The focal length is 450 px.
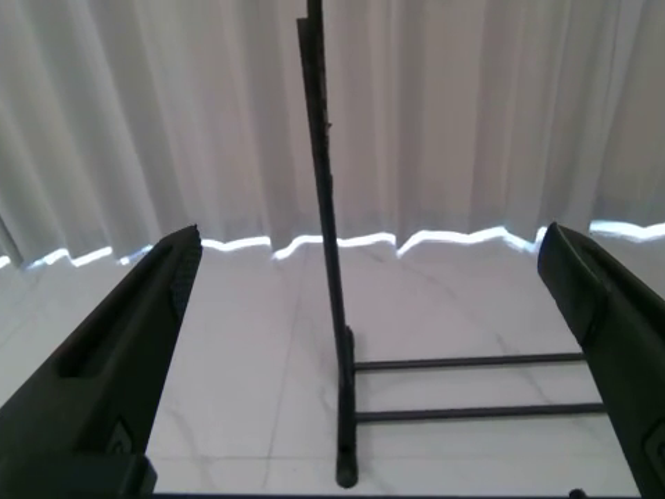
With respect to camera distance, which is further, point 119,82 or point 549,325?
point 119,82

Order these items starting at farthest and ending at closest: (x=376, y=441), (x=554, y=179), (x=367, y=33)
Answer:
(x=554, y=179), (x=367, y=33), (x=376, y=441)

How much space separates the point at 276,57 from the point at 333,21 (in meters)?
0.190

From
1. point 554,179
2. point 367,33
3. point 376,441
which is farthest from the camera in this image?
point 554,179

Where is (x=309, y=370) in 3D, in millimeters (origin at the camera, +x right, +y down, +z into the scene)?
(-52, 286, 1056)

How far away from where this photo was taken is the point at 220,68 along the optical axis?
50.01 inches

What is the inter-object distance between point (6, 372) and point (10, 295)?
1.254 ft

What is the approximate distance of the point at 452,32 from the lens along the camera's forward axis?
1.212m

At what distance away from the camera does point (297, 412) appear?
95.5cm

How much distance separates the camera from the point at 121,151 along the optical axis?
4.592 ft

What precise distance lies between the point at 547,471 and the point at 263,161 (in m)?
1.074

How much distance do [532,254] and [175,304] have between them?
4.457ft

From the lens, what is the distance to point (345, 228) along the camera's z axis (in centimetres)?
151.2

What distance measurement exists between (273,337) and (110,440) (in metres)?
1.054

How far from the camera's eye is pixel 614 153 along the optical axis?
1.348m

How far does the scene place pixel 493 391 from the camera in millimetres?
961

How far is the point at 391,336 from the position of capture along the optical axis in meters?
1.143

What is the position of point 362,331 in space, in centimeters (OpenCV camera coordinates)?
(7.9, 21.5, 116.6)

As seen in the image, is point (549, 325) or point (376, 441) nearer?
point (376, 441)

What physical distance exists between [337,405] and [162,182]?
3.096ft

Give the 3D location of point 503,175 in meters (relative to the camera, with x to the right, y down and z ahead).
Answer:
(0.546, -0.235, 1.423)

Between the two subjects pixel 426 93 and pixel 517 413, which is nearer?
pixel 517 413

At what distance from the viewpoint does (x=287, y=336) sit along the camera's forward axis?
116.7 cm
